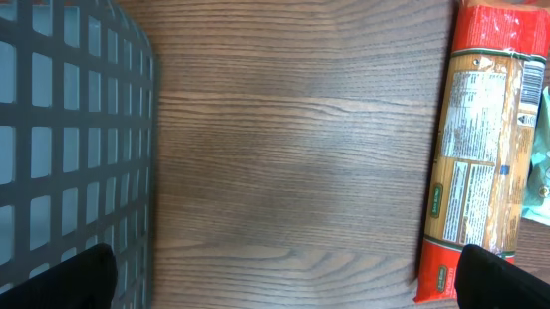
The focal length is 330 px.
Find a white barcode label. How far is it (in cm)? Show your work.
Position in the image: (534, 67)
Edges: (529, 109), (535, 61)
Apparent span = √((535 - 529)² + (109 - 61)²) = 48 px
Physical span ≈ 4.4 cm
Distance from the camera = focal length · physical span / apparent span = 330 · 4.4 / 48 = 30.3 cm
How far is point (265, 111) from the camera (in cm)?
34.2
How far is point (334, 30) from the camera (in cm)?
33.3
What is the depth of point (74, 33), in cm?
18.7
